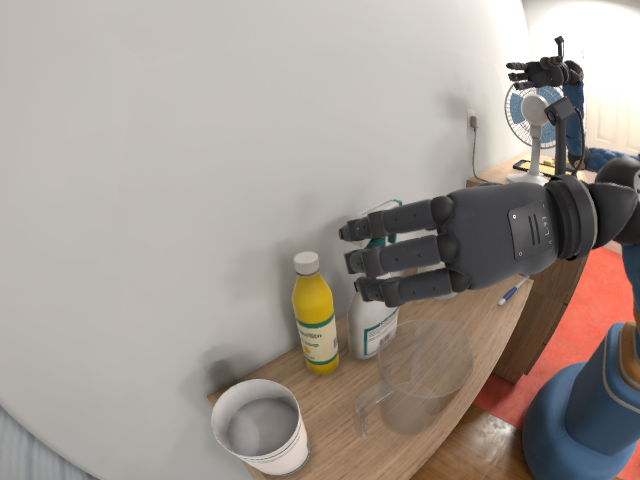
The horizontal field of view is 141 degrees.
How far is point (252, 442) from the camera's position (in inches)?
9.32

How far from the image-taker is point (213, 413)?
23.6 centimetres

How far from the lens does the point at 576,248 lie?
0.384 ft

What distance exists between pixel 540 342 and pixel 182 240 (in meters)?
1.140

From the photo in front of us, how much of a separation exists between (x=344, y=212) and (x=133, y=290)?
35.7cm

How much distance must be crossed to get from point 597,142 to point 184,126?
294.4 cm

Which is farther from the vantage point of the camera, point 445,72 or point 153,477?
point 445,72

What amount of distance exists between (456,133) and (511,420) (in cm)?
109.9

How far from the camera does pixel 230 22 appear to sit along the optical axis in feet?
0.768

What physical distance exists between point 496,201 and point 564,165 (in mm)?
92

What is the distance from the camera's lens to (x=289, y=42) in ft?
0.957

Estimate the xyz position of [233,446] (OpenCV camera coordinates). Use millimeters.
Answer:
(-104, 248, 230)

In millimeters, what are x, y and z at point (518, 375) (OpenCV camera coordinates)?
(852, 581, 774)

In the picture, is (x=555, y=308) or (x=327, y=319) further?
(x=555, y=308)

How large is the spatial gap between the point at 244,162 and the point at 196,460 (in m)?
0.653

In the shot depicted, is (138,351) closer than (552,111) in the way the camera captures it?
No

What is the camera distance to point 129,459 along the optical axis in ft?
0.952

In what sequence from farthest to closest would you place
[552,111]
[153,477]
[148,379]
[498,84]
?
[498,84]
[153,477]
[148,379]
[552,111]

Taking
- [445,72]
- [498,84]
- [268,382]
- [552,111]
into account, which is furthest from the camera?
[498,84]

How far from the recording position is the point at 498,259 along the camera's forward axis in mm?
133

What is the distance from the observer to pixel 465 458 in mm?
588

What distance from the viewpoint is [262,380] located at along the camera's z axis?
0.918 ft

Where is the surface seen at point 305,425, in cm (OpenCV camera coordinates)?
(-2.2, 28.3, 32.5)
